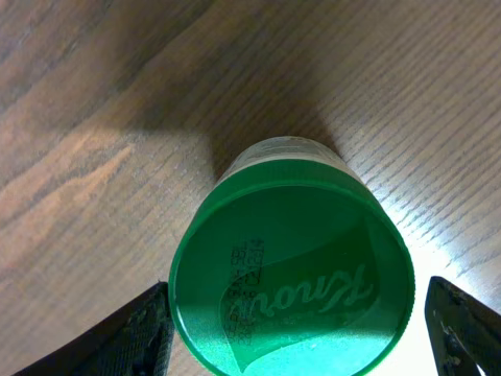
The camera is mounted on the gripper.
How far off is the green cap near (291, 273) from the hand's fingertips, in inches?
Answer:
0.6 in
